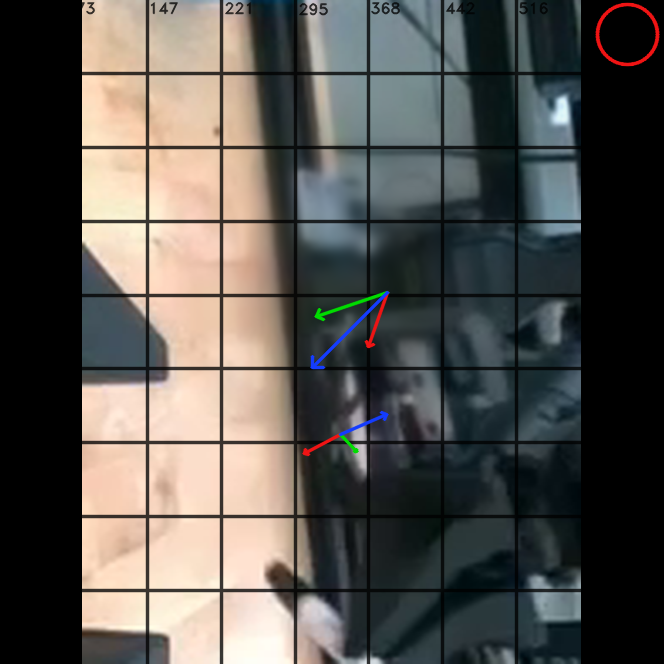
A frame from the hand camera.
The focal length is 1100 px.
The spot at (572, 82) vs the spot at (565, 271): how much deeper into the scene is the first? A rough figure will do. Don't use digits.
Forty-three centimetres
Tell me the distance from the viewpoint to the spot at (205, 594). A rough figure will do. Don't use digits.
Fifty-nine centimetres
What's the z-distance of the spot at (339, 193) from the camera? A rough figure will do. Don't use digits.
Eighty-five centimetres
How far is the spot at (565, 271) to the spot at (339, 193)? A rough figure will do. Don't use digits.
Twenty-one centimetres
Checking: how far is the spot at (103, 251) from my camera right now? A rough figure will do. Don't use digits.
Fifty-three centimetres
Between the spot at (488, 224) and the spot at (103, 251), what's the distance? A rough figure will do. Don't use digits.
Thirty-one centimetres
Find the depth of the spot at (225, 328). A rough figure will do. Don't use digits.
Sixty-six centimetres
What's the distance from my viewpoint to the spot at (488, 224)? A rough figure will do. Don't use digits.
Seventy-four centimetres
